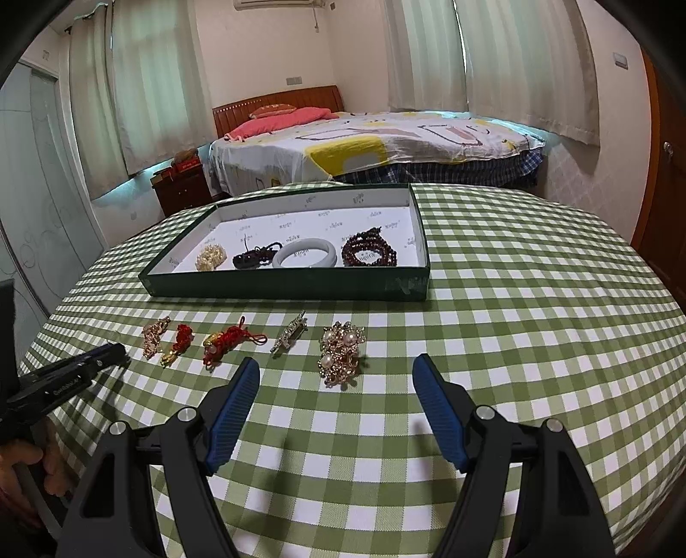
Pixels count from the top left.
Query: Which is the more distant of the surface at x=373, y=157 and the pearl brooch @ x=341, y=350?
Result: surface at x=373, y=157
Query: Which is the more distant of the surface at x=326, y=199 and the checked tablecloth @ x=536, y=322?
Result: surface at x=326, y=199
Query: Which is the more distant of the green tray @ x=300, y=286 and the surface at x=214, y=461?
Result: green tray @ x=300, y=286
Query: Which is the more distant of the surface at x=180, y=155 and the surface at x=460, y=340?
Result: surface at x=180, y=155
